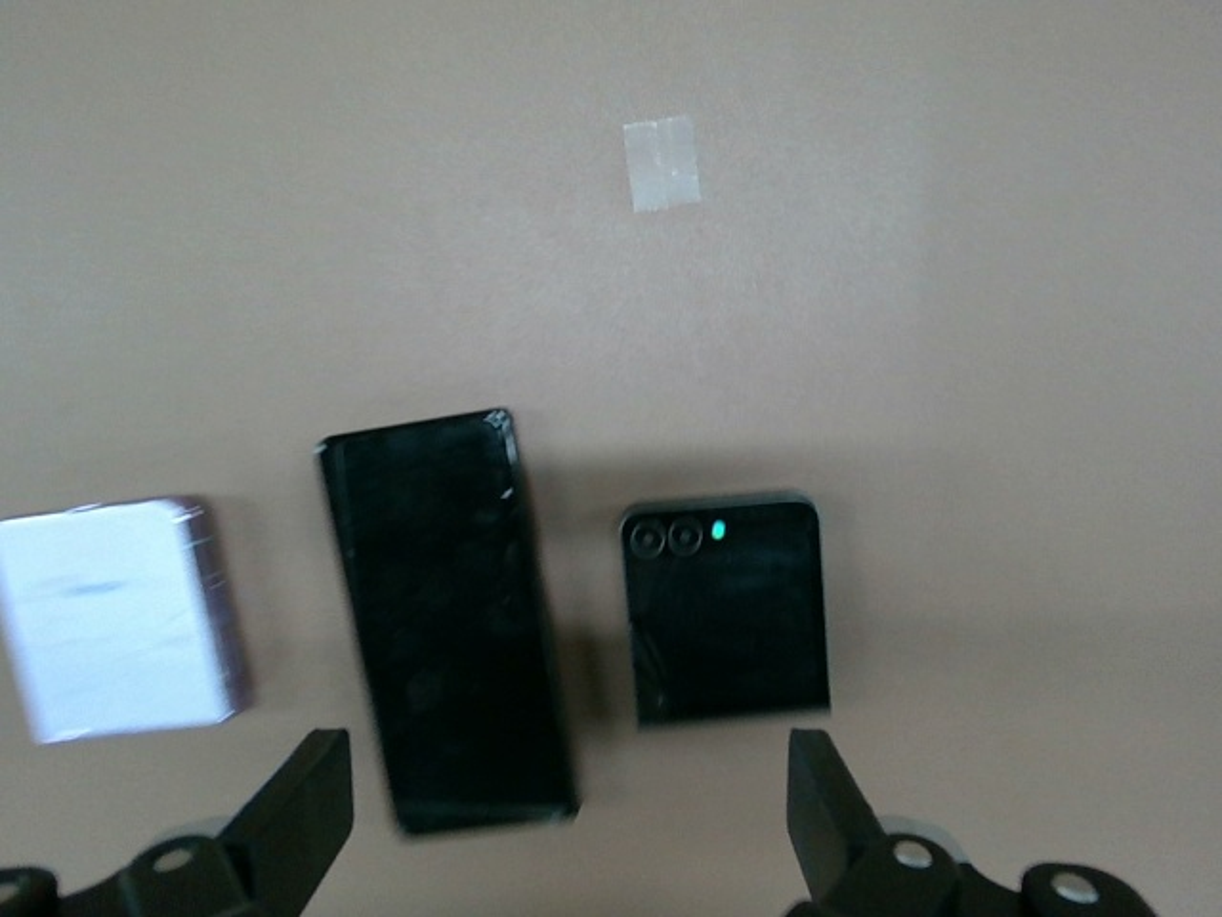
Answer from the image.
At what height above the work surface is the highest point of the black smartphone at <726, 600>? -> 1.7 centimetres
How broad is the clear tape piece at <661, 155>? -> 2.3 centimetres
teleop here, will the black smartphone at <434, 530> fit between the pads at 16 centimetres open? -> Yes
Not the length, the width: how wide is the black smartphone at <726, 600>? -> 6.9 centimetres
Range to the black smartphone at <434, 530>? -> 26.6 centimetres
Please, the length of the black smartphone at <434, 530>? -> 15.6 centimetres
